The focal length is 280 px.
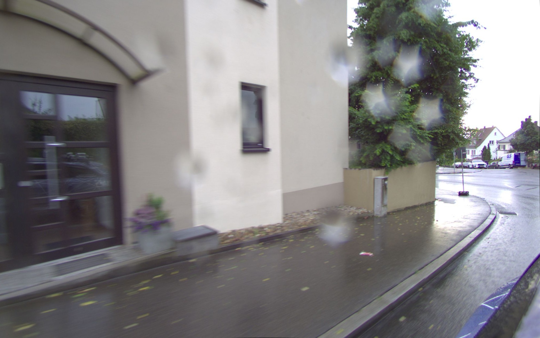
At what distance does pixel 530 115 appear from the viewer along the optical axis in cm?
4256

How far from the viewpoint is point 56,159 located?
3.31 m

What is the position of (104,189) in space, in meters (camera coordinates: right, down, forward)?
(-2.24, 0.31, 3.87)

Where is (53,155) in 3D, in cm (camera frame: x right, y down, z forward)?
(-250, -12, 329)

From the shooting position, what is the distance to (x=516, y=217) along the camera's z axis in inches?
334

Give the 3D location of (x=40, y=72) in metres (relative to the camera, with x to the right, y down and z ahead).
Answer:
(-2.60, -1.02, 3.20)

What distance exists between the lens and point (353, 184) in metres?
8.43

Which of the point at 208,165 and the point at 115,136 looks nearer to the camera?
the point at 115,136

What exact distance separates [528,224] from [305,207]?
595 cm

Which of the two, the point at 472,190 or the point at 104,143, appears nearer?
the point at 104,143

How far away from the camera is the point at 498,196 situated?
1504cm

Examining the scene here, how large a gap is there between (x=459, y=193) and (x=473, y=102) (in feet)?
21.2

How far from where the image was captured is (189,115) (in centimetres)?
450

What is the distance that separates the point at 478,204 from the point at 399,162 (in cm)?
423

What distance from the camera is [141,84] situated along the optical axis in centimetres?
397

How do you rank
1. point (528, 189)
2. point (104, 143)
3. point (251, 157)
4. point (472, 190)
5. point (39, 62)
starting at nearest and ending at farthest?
1. point (39, 62)
2. point (104, 143)
3. point (251, 157)
4. point (472, 190)
5. point (528, 189)

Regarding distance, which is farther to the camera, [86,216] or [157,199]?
[86,216]

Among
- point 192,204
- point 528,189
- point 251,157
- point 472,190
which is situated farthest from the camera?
point 528,189

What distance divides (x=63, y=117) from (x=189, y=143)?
1668 mm

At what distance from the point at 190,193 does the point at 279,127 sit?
7.82 feet

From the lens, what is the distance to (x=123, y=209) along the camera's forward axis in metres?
3.97

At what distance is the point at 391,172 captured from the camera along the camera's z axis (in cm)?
876

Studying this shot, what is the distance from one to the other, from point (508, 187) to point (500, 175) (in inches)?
521
